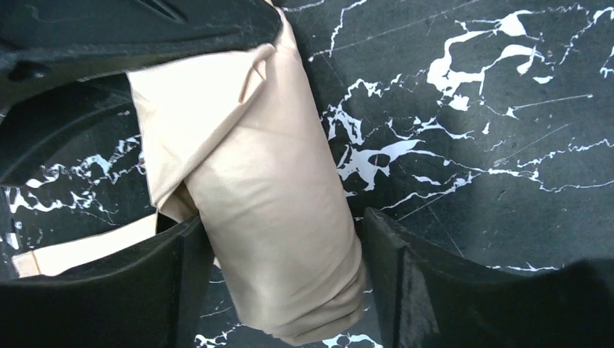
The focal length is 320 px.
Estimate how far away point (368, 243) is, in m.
0.145
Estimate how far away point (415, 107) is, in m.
0.139
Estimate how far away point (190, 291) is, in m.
0.111
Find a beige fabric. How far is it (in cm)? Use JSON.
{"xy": [240, 163], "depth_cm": 11.0}
